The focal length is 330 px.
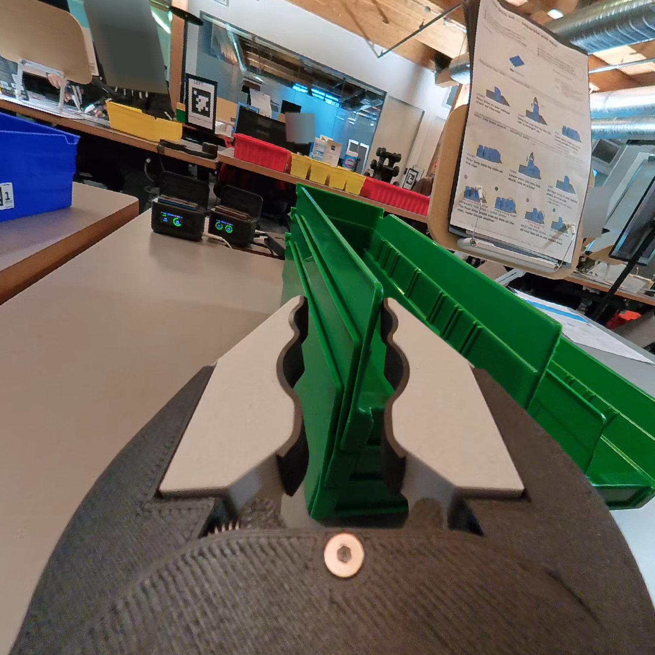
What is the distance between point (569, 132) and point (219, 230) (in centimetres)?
67.1

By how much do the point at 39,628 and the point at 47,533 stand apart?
15.8 centimetres

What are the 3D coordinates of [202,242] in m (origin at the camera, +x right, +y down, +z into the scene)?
(-0.211, -0.146, 0.582)

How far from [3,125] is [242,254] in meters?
0.354

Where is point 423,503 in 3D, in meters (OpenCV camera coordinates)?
(0.018, 0.033, 0.060)

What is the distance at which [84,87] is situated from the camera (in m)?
1.781

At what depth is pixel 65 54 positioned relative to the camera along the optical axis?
4.674ft

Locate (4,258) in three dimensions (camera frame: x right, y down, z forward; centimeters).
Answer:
(-32.1, -6.9, 35.4)

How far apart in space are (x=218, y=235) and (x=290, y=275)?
37.6 centimetres

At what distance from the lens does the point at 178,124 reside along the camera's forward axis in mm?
1723

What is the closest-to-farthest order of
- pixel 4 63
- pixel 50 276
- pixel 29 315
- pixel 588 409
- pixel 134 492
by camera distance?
pixel 134 492, pixel 588 409, pixel 29 315, pixel 50 276, pixel 4 63

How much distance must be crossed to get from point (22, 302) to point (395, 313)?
1.156 feet

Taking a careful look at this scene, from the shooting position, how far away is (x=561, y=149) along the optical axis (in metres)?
0.575

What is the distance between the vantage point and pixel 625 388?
0.263 meters

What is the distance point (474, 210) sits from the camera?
53.0 centimetres

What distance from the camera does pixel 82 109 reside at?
182.1 cm

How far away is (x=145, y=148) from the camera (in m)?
1.534

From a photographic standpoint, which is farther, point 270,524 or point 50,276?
point 50,276

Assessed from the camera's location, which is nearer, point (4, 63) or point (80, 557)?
point (80, 557)

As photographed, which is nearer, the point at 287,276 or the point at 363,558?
the point at 363,558

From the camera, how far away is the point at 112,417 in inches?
9.05

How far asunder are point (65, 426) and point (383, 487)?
0.199 metres

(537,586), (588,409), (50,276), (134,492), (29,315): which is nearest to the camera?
(537,586)
